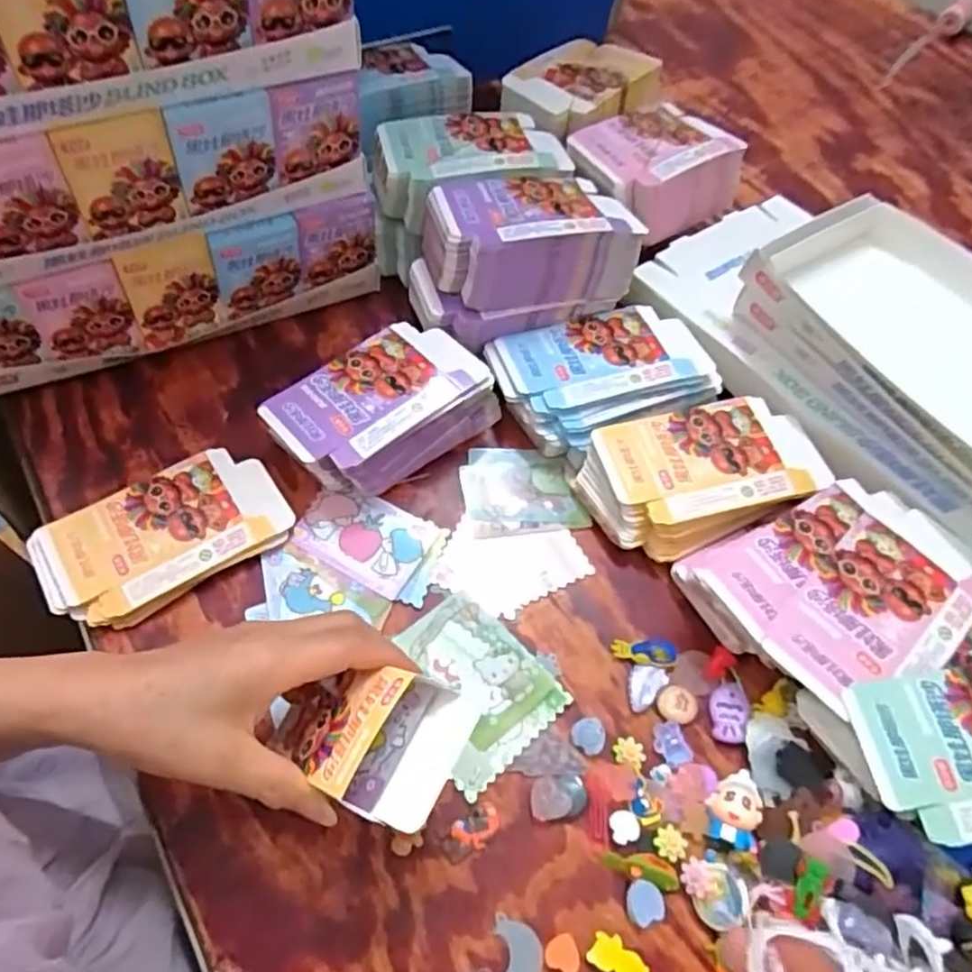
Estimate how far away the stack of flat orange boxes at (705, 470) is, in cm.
49.9
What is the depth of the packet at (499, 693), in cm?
43.4
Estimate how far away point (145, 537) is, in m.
0.462
